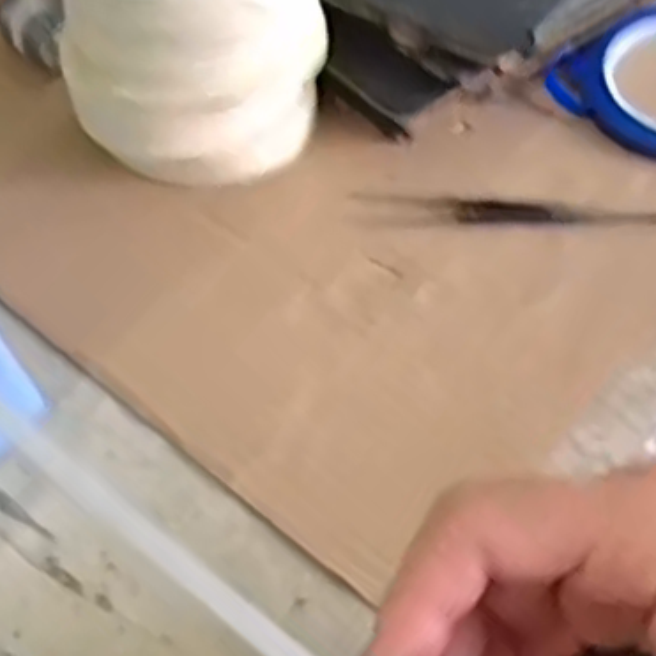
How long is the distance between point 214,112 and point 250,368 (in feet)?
0.345

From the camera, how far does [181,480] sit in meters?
0.398

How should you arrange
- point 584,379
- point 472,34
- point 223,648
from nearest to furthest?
point 223,648, point 584,379, point 472,34

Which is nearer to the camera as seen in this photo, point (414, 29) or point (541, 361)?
point (541, 361)

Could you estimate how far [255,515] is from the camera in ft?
1.262

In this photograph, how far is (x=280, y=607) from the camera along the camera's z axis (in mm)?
365

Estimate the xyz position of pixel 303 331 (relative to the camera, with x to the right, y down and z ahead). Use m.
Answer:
(-0.010, 0.001, 0.432)

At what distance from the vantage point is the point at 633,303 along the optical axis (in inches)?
16.58

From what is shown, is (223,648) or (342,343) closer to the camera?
(223,648)

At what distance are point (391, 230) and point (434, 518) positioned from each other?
0.808 feet

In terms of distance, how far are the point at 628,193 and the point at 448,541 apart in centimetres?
26.8

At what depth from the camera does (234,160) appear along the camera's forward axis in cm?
46.9

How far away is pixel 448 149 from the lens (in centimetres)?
48.3

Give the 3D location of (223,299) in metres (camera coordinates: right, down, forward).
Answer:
(-0.041, -0.011, 0.443)

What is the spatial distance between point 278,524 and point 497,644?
145mm

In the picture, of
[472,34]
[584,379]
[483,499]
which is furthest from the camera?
[472,34]

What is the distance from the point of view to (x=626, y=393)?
39.9cm

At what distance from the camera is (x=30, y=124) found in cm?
50.5

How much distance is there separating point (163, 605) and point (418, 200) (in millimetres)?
198

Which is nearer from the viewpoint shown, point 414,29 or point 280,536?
point 280,536

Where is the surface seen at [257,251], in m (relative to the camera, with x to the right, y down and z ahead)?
(-0.029, -0.031, 0.457)

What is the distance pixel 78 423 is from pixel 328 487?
102 mm

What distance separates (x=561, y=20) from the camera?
47.1 cm
